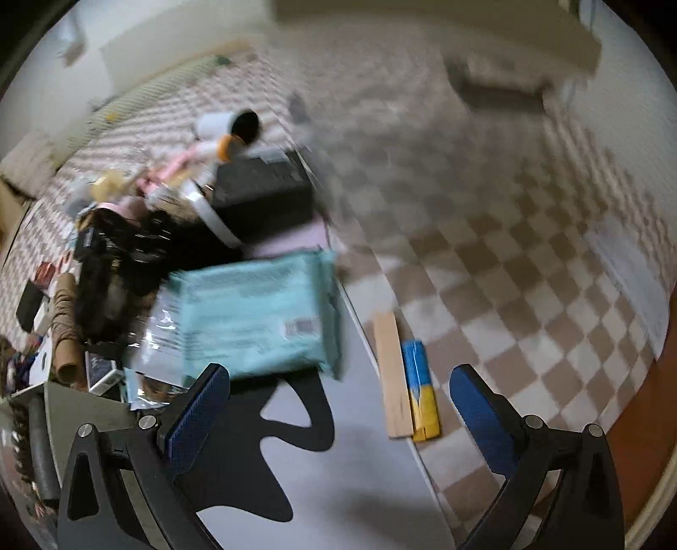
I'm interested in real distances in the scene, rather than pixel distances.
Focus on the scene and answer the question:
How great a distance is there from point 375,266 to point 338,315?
53mm

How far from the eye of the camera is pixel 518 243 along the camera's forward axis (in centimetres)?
21.5

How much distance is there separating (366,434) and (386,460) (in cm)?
2.6

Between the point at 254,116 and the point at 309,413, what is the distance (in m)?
0.431

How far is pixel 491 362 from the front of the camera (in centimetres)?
18.1

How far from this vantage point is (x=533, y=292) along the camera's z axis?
0.195m

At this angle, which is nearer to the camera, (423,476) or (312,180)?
(423,476)

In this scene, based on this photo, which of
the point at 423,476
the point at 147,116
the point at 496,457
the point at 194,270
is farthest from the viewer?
the point at 147,116

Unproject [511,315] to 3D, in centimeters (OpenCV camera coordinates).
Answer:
(14.4, 1.7, 19.1)

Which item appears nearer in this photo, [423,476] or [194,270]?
[423,476]

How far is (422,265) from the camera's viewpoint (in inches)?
8.63

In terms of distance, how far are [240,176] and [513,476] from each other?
286 millimetres

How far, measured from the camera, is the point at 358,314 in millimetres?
215

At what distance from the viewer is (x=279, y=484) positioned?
0.523ft

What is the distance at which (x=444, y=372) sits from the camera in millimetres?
185

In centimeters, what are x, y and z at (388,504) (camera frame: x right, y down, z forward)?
(3.5, 15.4, 14.8)

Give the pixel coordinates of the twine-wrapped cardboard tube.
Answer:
(63, 329)

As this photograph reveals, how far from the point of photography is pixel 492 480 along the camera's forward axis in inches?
5.73
